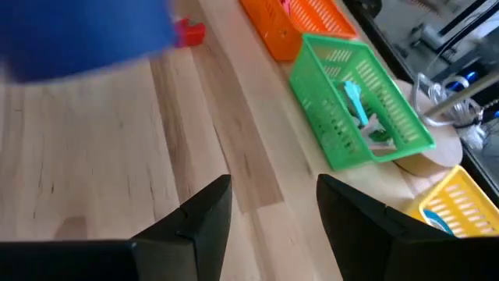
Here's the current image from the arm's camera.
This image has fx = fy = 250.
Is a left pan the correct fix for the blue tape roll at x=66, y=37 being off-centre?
Yes
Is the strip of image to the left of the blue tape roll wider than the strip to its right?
No
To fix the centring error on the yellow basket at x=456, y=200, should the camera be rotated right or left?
Right
